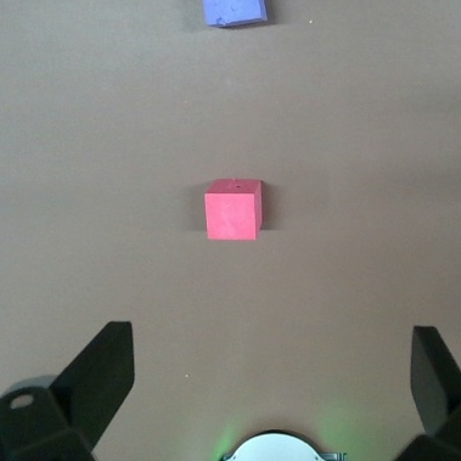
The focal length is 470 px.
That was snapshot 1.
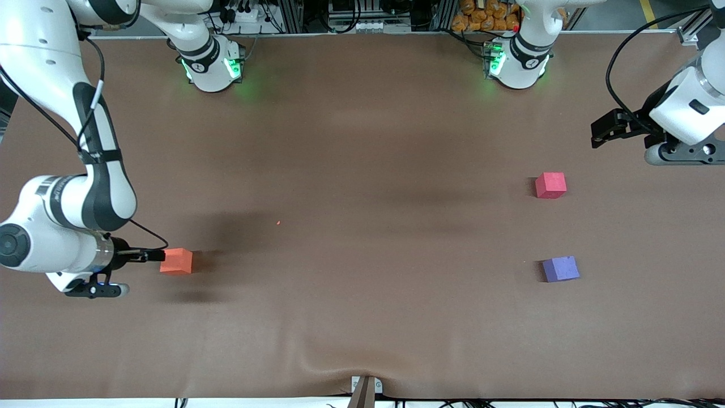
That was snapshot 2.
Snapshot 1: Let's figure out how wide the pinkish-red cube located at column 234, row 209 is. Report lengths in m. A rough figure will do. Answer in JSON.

{"result_m": 0.07}

